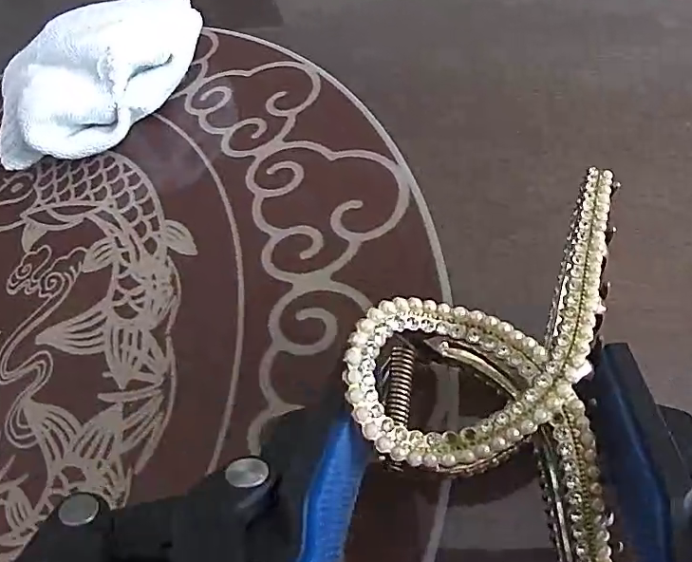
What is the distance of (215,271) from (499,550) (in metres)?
0.105

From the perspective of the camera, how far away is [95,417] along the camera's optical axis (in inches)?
5.98

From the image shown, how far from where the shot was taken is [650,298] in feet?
0.417

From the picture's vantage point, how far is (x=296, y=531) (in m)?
0.075

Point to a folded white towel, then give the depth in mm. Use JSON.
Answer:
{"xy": [98, 84], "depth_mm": 184}

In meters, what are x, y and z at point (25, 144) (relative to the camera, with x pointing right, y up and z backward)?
(-0.130, 0.048, -0.202)

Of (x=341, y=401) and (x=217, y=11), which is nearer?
(x=341, y=401)

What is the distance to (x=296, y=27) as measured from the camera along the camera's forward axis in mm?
221

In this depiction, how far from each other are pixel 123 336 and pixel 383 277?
7.8cm

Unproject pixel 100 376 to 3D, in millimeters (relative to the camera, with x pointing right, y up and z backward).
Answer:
(-72, -29, -158)

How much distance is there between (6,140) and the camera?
203 millimetres

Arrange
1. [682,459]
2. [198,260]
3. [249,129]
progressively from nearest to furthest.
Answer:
[682,459], [198,260], [249,129]

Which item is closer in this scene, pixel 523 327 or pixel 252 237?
pixel 523 327

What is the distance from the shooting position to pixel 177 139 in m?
0.202

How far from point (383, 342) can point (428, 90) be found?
0.109 m

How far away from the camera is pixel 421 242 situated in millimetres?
153

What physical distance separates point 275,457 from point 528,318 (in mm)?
73

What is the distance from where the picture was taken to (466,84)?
18.0 cm
